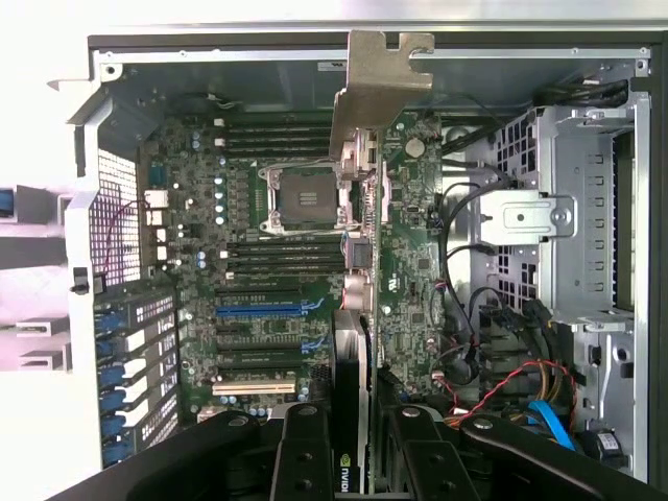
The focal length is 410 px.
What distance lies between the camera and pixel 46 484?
45.2cm

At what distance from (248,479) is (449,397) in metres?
0.382

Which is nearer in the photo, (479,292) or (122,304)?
(122,304)

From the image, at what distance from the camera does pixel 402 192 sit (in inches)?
17.17

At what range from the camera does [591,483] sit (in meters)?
0.076

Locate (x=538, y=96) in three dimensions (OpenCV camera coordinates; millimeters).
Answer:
(192, -149, 382)

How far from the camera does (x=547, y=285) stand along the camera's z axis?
1.204ft

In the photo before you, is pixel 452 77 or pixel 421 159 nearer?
pixel 452 77

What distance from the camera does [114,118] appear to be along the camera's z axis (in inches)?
12.14

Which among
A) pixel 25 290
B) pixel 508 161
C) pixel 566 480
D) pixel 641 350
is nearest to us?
pixel 566 480

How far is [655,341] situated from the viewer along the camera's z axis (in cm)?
29.9

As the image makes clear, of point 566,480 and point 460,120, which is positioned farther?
point 460,120

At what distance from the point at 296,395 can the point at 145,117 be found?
30.8cm

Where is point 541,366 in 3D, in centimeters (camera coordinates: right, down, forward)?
(18.3, 9.8, 35.8)

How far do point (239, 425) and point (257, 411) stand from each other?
1.203ft

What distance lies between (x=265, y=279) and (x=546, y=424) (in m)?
0.284

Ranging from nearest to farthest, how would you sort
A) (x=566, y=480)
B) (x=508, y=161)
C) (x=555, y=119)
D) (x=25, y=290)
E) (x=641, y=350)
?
1. (x=566, y=480)
2. (x=641, y=350)
3. (x=555, y=119)
4. (x=508, y=161)
5. (x=25, y=290)

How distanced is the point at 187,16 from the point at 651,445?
0.467m

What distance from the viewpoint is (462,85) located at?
356mm

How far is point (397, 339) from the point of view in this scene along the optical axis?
442 mm

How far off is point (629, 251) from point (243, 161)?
1.232ft

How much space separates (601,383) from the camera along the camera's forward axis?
0.351 meters

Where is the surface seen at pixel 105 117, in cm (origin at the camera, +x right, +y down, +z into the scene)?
(-16.4, -10.0, 29.4)
